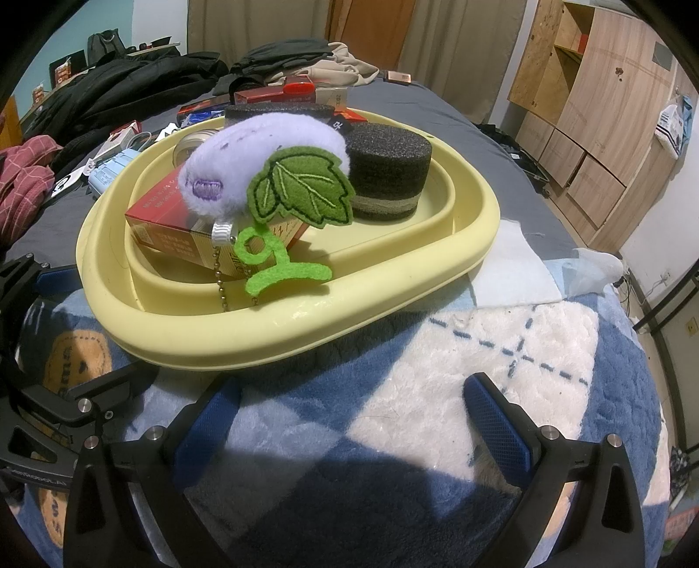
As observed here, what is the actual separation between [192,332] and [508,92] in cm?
241.8

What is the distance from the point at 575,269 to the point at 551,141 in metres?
1.921

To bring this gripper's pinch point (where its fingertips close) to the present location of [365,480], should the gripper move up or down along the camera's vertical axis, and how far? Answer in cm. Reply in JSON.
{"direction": "down", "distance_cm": 3.2}

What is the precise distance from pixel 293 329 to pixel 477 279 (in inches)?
4.58

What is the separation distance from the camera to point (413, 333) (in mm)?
126

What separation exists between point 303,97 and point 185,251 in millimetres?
161

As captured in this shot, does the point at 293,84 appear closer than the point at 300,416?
No

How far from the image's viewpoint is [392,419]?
0.102 m

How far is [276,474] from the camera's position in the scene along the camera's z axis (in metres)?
0.086

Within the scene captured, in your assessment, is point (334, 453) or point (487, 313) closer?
point (334, 453)

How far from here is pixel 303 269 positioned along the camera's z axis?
8.3 cm

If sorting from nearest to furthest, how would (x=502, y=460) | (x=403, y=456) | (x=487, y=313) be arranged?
(x=502, y=460) < (x=403, y=456) < (x=487, y=313)

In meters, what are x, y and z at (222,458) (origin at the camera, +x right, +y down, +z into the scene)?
(-0.050, 0.064, 0.087)

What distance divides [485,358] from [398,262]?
67 millimetres

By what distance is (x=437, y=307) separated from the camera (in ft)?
0.447

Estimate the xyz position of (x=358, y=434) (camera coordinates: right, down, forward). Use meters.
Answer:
(0.003, 0.053, 0.098)

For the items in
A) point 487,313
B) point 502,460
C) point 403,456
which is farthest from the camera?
point 487,313

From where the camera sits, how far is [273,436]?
0.313 feet

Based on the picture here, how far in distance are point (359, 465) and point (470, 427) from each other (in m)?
0.049

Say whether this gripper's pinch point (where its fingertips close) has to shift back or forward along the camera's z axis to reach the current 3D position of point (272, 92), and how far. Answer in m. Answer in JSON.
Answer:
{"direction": "forward", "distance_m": 0.038}

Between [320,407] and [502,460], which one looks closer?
[502,460]

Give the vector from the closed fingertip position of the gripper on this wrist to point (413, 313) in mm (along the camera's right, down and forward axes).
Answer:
(30, -28, 4)

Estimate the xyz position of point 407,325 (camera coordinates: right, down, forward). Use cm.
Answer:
(2.8, 1.4, 12.9)

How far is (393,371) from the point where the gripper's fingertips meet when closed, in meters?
0.023

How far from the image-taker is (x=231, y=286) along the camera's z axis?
9.8cm

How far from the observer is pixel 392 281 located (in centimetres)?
9.4

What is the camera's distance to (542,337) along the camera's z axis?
0.411ft
